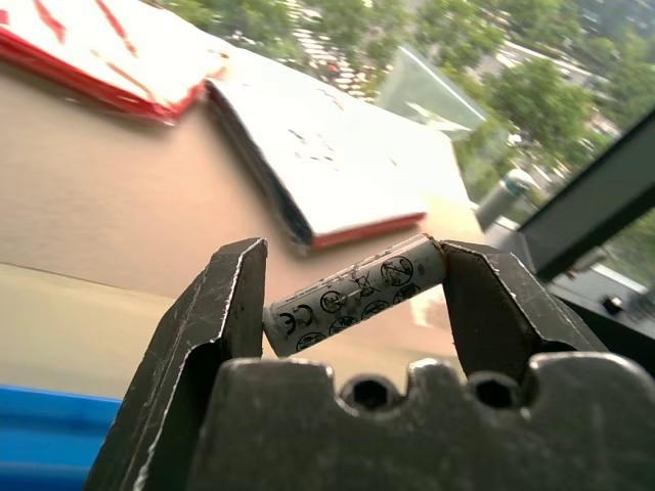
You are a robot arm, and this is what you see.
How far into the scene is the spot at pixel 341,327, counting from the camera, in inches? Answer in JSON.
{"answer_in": 4.1}
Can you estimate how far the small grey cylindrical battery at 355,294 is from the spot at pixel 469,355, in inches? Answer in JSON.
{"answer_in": 1.2}
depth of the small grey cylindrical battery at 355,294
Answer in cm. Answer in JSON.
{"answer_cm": 10.2}
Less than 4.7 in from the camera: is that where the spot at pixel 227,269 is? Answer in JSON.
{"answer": true}
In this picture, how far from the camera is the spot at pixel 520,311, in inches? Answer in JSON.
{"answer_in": 2.6}
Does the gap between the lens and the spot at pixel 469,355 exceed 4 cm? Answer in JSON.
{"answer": true}
